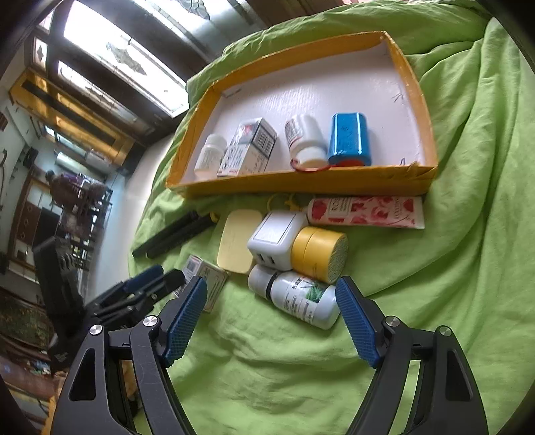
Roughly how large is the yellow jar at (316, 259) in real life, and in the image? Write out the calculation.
Real size ~ 3.7 cm
Edges: (310, 277), (327, 230)
Apparent size = sqrt((327 - 310)**2 + (277 - 230)**2) = 50 px
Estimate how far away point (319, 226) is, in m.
0.17
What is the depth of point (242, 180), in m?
0.19
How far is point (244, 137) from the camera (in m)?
0.21
